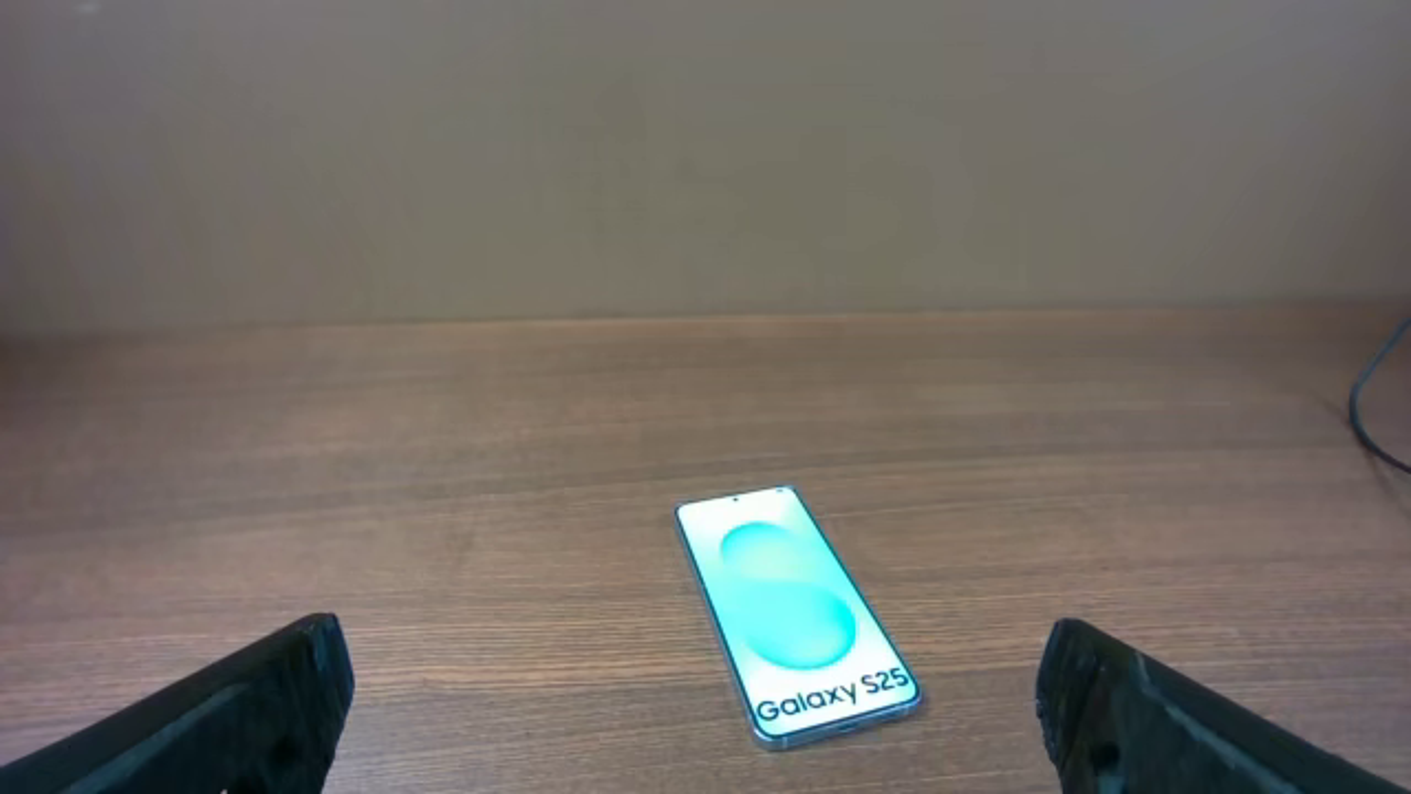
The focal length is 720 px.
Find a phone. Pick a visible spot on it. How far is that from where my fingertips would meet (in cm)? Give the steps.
Where the fingertips would meet: at (699, 653), depth ~ 9.5 cm
Phone: at (825, 680), depth ~ 28.5 cm
Ahead = object depth - fingertip depth = 28.5 - 9.5 = 19.0 cm
Right of the fingertips ~ 4.8 cm
Down from the fingertips ~ 7.8 cm
Distance = sqrt(ahead**2 + right**2 + down**2) = sqrt(19.0**2 + 4.8**2 + 7.8**2) = 21.1 cm
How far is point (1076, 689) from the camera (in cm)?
8.7
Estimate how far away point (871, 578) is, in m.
0.346
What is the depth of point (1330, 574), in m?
0.351
